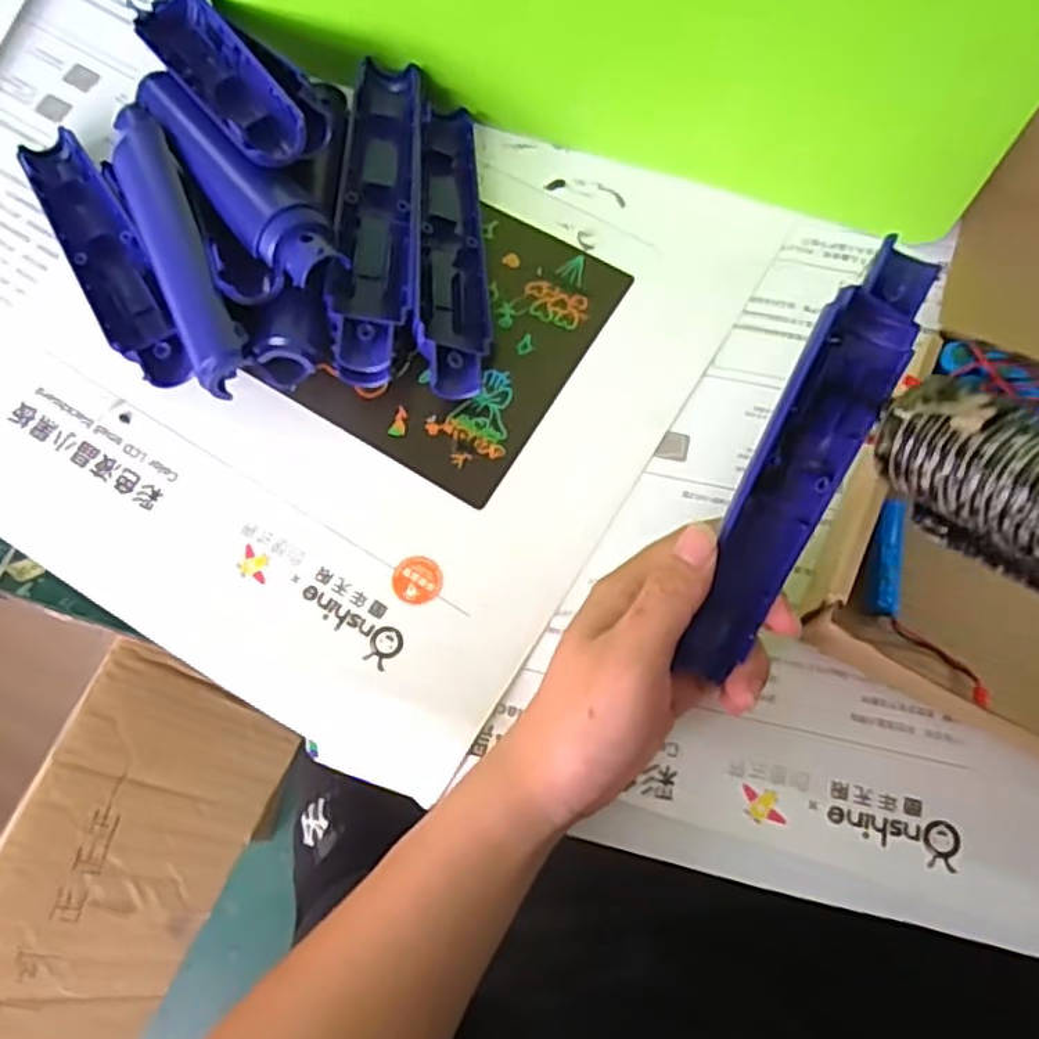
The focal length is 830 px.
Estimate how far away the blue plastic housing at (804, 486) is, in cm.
30.4
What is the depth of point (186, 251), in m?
0.386
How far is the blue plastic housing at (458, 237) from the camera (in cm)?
41.6
